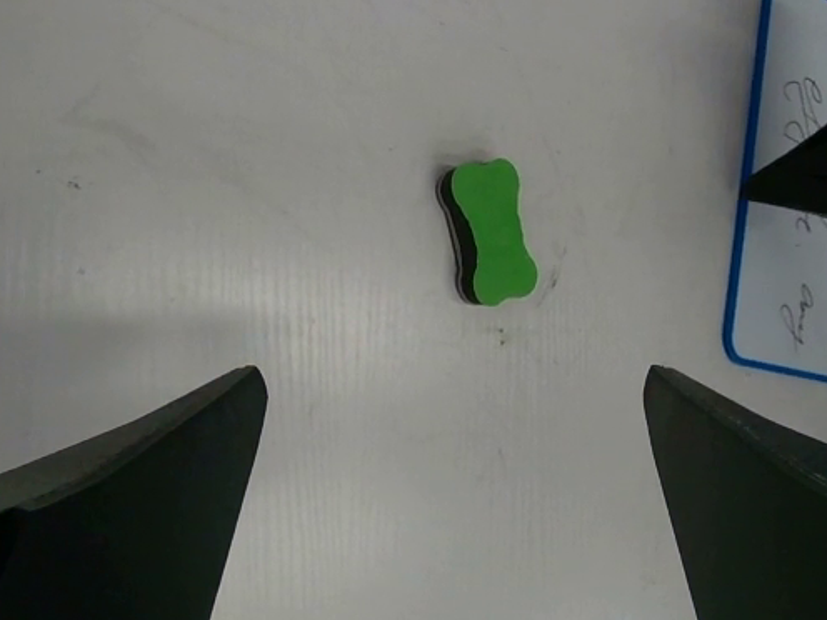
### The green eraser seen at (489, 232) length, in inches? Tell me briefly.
2.8 inches or so.

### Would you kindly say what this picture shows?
It shows a green and black eraser on a pale surface, with dark gripper fingers at the edges and part of a blue-edged whiteboard on the right.

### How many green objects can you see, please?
There is one green object.

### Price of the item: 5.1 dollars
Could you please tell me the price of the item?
5.1 dollars

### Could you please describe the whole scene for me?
A green and black eraser with a narrow waist lies on a pale, slightly marked surface. Part of a whiteboard with a blue edge and some dark handwriting is visible on the right. Dark gripper fingers reach in from the lower corners, and another dark pointed shape comes in from the right.

